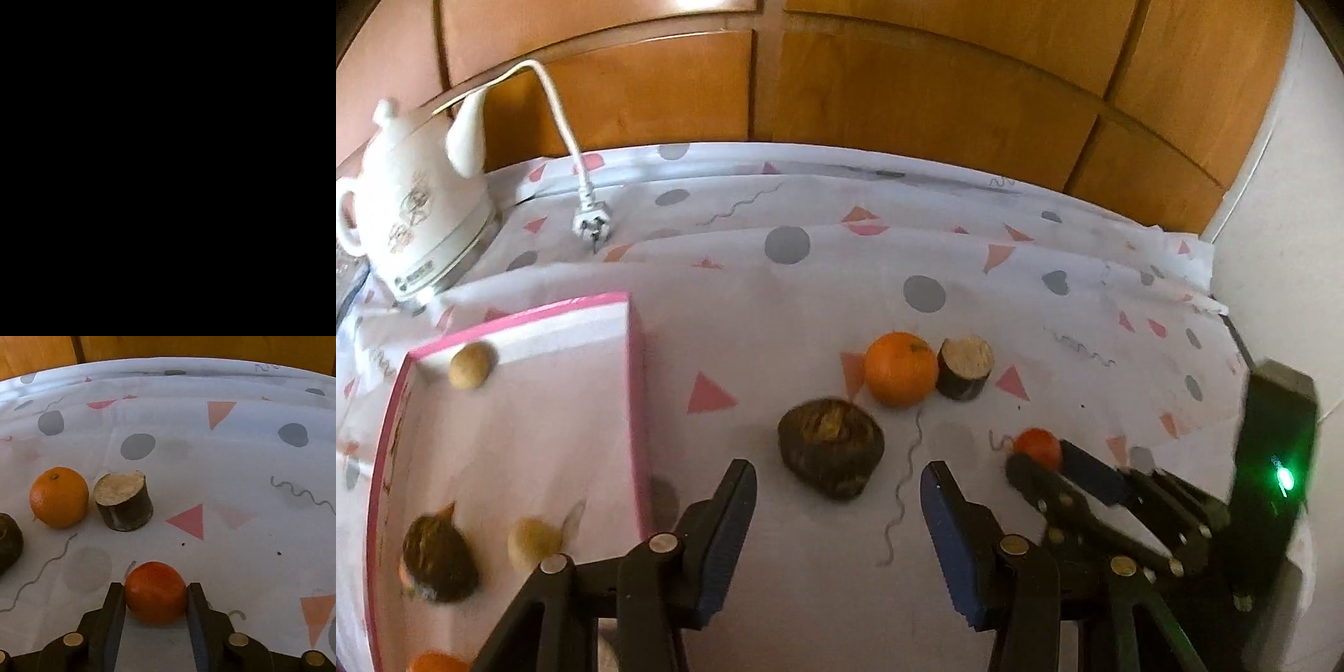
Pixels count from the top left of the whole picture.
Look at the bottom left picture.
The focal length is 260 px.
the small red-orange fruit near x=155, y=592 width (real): 1 in
